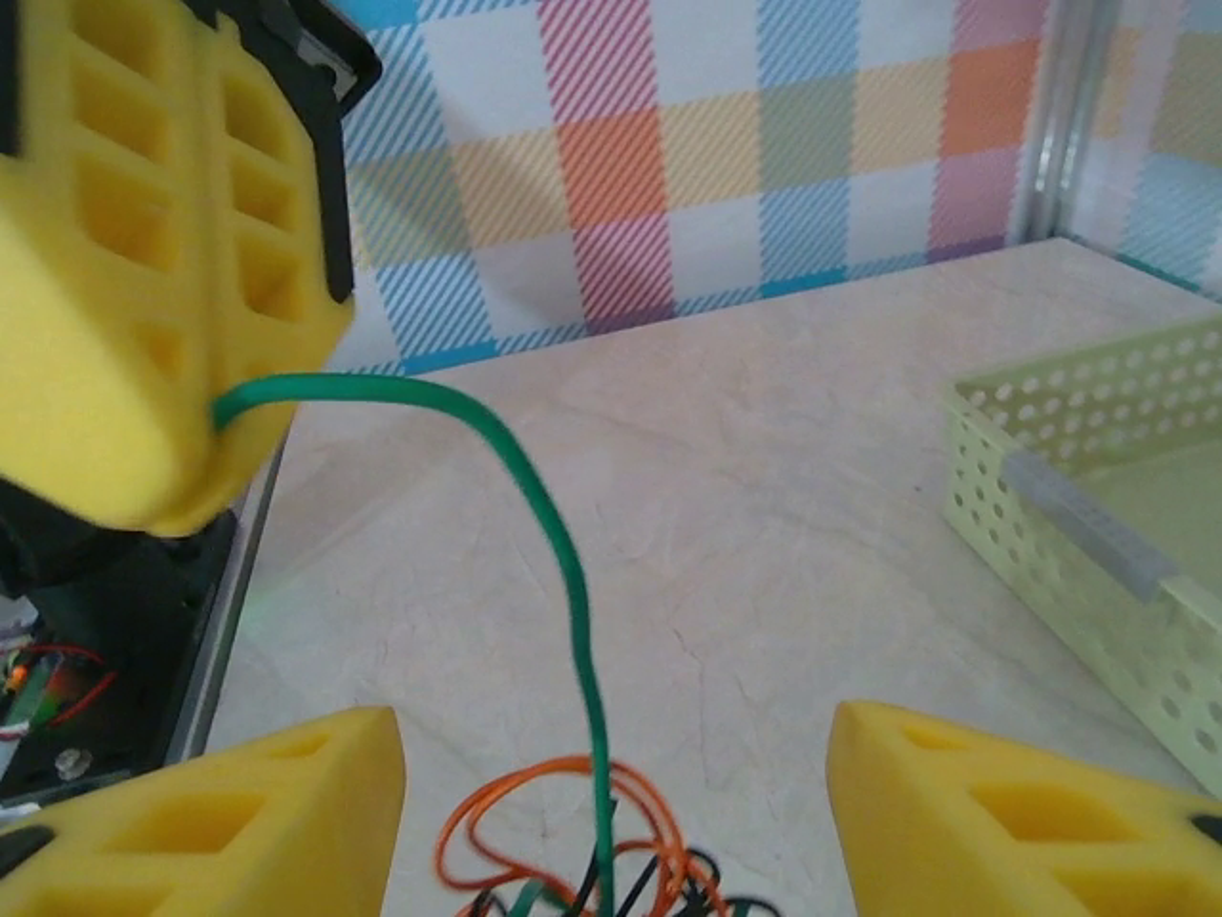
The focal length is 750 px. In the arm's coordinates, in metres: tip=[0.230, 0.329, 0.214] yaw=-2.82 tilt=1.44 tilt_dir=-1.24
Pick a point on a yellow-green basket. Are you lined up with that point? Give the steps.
Yellow-green basket: pixel (1072, 419)
Going straight down, the gripper lands: below the picture
Offset right in the picture ≈ 0.231 m
Offset up in the picture ≈ 0.281 m
Picture right, in the arm's axes = (cos(yaw), sin(yaw)) = (cos(-2.82), sin(-2.82)) = (-0.949, -0.316)
Picture up, in the arm's axes = (-sin(yaw), cos(yaw)) = (0.316, -0.949)
Move = offset right * picture right + offset up * picture up = 0.231 * (-0.949, -0.316) + 0.281 * (0.316, -0.949) = (-0.130, -0.340) m
Target = tip + move = (0.230, 0.329) + (-0.130, -0.340) = (0.100, -0.011) m
Length of the move = sqrt((-0.130)^2 + (-0.340)^2) = 0.364 m
Lined up (within 0.02 m)? 0.364 >= 0.02, so no
